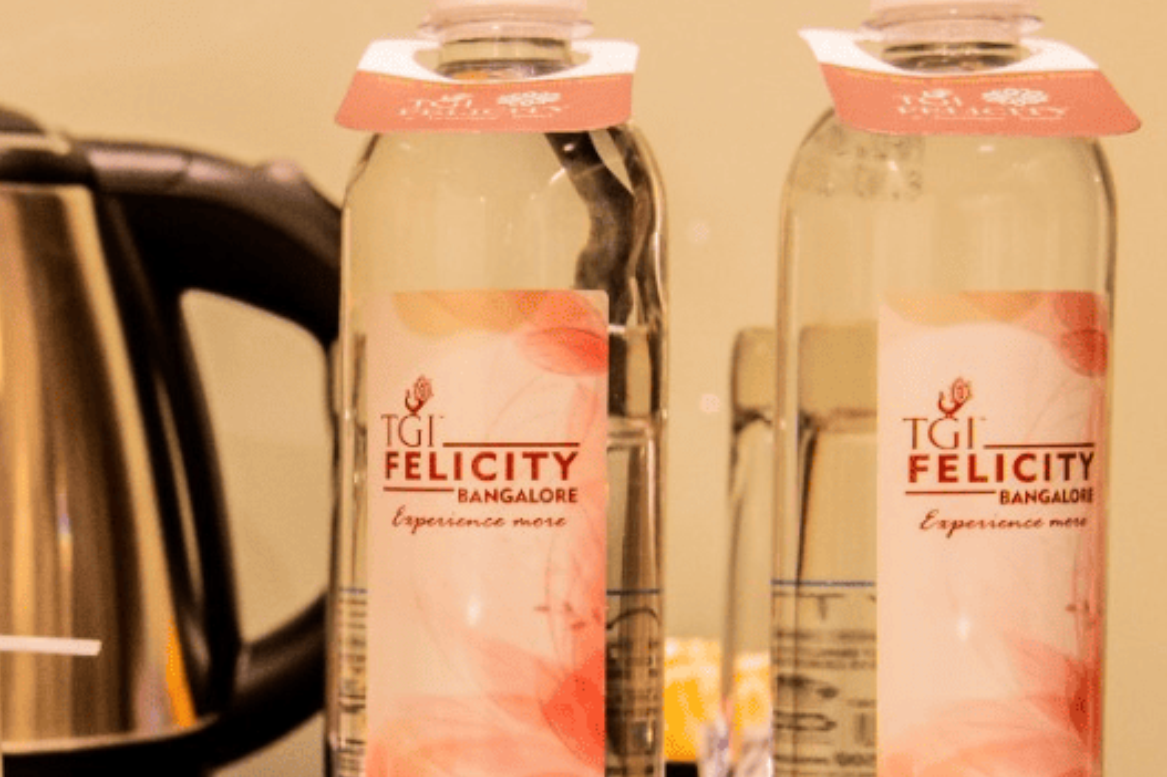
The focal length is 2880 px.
What distance is the bottle label @ [490, 620] from the camera at? In cm, please. Format: JSON
=> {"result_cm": 57.7}
What distance is the electric kettle from the camera at? In cm, please. Format: JSON
=> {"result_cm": 71.4}
What distance is the bottle neck seal tag @ [971, 94] from the camera at? In cm, please. Format: JSON
=> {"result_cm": 57.0}
What distance is the spot at [982, 182] from the camera at? In cm, please. Format: JSON
=> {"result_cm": 60.9}
What distance is the spot at [275, 211] from the camera at? In cm, please. Format: JSON
=> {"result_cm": 74.0}
What distance is the spot at [455, 563] from the camera at? In cm, please. Format: JSON
=> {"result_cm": 57.8}
